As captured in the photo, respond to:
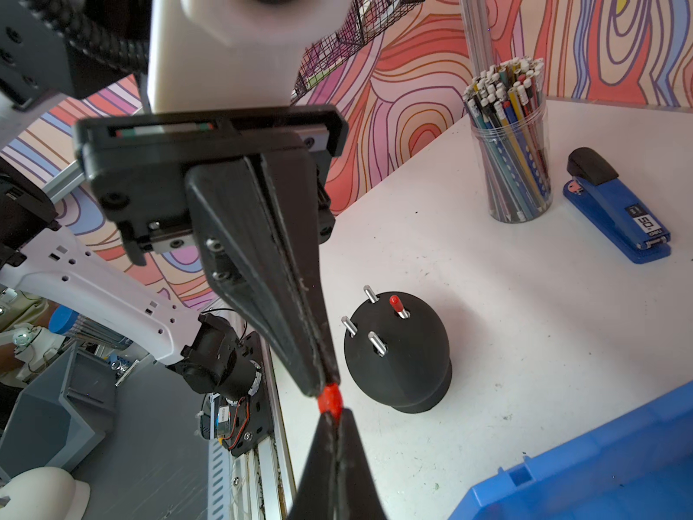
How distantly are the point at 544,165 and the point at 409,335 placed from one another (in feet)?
0.98

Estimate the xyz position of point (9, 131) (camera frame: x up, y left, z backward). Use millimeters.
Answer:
(89, 249, -208)

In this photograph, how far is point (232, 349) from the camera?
441 millimetres

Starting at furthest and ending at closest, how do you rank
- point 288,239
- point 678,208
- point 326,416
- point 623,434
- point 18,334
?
point 18,334 → point 678,208 → point 623,434 → point 288,239 → point 326,416

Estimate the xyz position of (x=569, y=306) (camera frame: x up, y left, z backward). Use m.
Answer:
(-0.050, -0.258, -0.342)

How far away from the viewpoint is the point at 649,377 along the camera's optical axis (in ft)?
0.90

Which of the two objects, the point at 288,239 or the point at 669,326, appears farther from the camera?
the point at 669,326

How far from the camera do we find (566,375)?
0.994ft

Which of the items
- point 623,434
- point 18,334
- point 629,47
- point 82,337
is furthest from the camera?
point 18,334

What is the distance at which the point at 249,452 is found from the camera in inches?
16.23

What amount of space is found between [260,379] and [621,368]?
456 millimetres

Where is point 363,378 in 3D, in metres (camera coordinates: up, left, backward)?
(-0.117, -0.018, -0.309)

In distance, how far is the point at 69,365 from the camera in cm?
60.6

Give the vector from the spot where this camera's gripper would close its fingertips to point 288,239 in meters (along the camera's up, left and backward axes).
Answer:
(0.057, 0.020, -0.014)

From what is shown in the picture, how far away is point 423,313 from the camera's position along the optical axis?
316 mm

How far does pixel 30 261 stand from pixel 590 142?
2.507 feet

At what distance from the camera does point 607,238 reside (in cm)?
37.1

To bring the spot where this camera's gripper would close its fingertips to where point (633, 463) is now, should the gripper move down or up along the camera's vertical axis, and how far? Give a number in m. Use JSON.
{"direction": "down", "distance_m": 0.093}

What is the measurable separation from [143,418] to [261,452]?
0.33 m

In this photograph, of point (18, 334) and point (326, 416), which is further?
point (18, 334)

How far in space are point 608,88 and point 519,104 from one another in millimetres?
348

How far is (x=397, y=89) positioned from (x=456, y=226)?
366 millimetres

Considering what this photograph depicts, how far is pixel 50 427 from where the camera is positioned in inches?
24.34

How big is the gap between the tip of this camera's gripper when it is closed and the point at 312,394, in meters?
0.01

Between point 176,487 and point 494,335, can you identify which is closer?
point 494,335

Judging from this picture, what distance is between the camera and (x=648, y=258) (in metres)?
0.33

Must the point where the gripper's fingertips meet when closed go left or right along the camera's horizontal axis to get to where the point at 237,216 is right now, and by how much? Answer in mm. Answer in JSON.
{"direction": "left", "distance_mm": 38}
